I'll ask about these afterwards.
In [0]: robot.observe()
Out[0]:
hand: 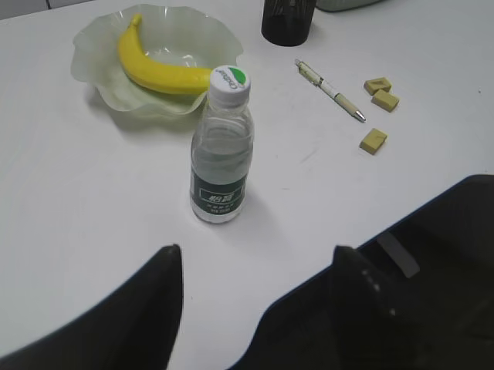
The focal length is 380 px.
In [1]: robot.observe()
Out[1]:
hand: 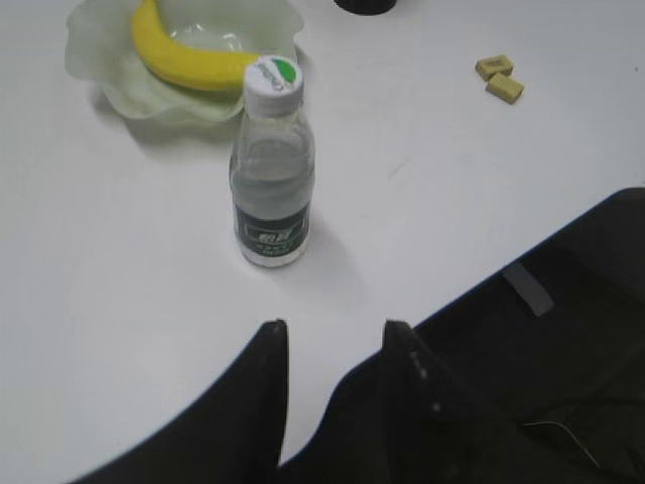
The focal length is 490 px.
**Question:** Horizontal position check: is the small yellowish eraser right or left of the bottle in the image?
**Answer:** right

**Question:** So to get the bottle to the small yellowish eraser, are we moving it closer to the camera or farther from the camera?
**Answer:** farther

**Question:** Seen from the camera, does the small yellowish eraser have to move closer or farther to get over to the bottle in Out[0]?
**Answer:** closer

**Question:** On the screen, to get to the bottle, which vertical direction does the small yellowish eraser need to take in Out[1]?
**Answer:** down

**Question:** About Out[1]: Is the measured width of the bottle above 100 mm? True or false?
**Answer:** False

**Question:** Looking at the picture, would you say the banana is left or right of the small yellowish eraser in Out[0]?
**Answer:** left

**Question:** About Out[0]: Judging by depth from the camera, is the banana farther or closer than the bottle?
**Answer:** farther

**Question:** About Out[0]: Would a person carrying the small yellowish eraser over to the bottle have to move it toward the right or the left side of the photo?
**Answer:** left

